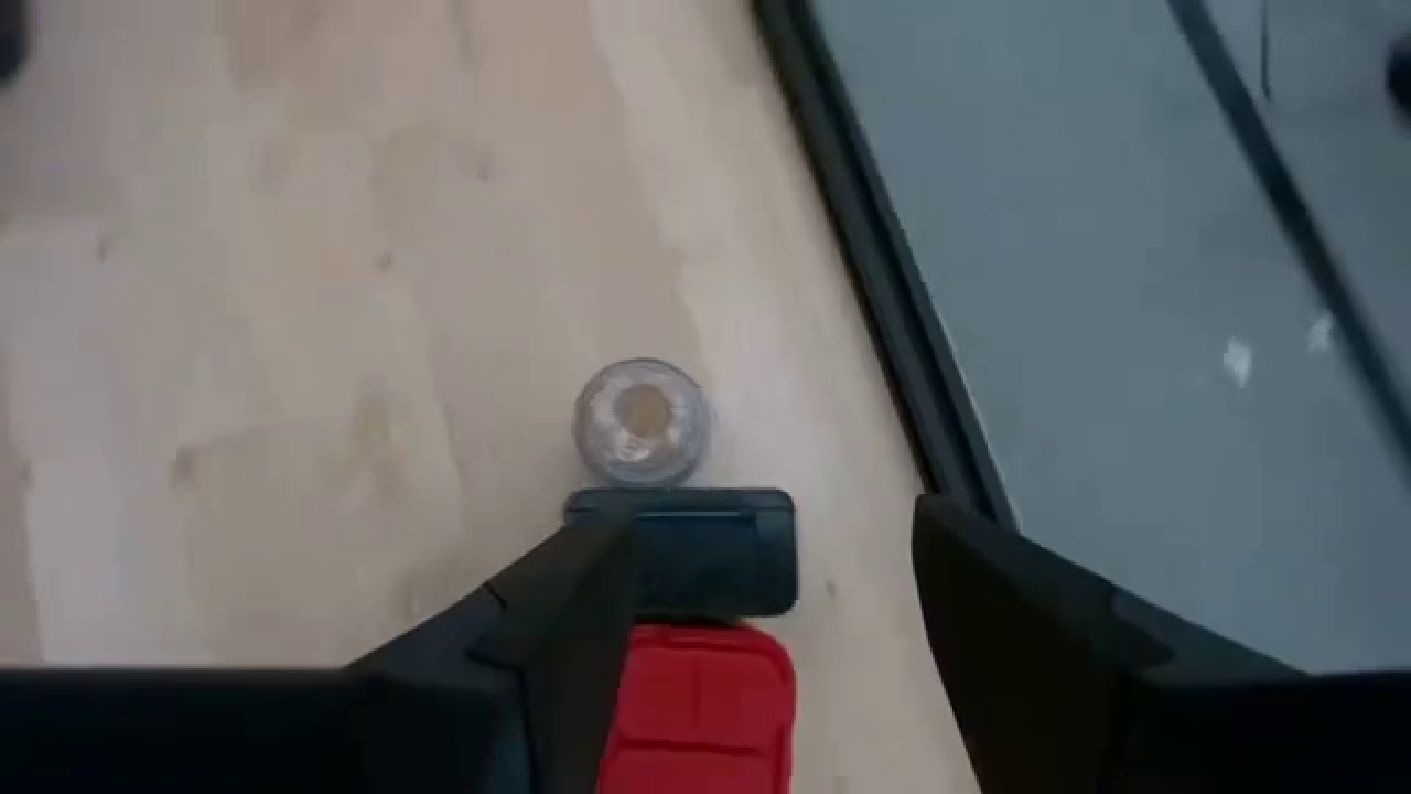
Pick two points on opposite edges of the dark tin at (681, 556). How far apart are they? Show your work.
Real span ≈ 3.1 cm
Edges: (681, 488), (681, 614)
Span in the image = 614 - 488 = 126 px
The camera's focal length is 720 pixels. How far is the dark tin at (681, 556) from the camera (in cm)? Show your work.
Distance = focal length * real span / span in the image = 720 * 3.1 / 126 = 17.7 cm
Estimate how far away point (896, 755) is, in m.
0.243
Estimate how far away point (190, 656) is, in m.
0.236
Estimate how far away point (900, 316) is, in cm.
26.5
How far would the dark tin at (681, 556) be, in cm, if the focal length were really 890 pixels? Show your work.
Distance = focal length * real span / span in the image = 890 * 3.1 / 126 = 21.9 cm
